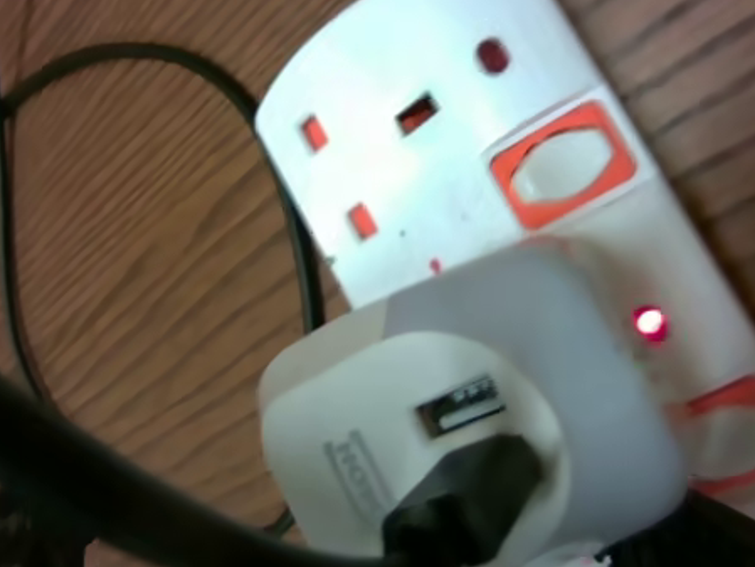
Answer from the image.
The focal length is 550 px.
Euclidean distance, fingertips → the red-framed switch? Roughly 6.8 centimetres.
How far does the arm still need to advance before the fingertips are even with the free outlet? Roughly 4.0 centimetres.
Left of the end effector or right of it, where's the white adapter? Right.
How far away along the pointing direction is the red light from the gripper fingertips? Roughly 1.1 centimetres.
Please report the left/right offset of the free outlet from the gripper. 0.6 centimetres right.
